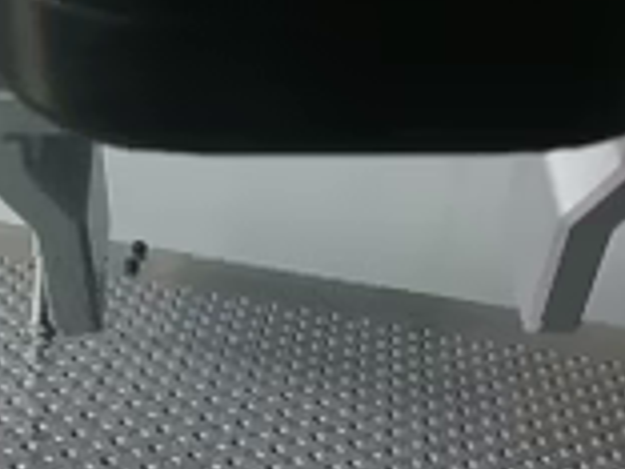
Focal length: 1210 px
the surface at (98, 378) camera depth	66.5 centimetres
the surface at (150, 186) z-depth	131.4 centimetres
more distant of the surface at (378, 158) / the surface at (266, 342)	the surface at (378, 158)
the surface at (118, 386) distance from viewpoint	65.9 centimetres
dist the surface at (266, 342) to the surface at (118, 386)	11.4 centimetres
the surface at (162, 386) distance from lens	66.7 centimetres
